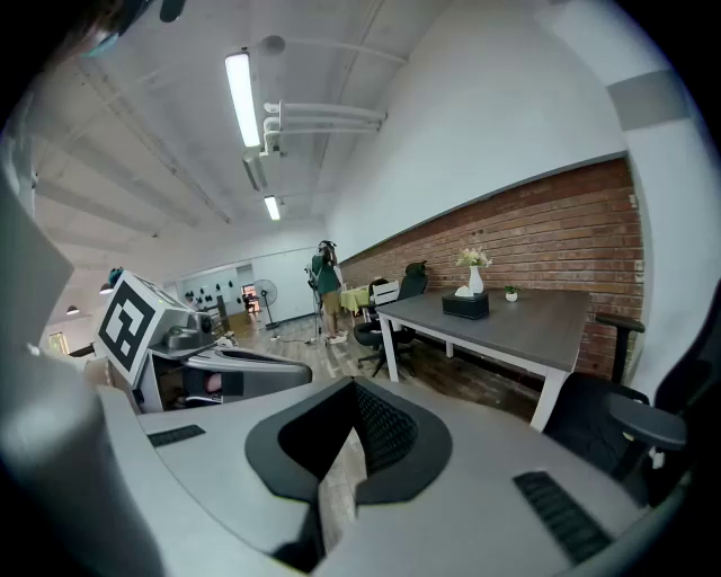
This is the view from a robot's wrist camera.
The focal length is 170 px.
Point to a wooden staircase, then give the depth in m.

There isn't a wooden staircase in this view.

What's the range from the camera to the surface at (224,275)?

That's 4.19 m.

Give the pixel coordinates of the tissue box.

(464,305)

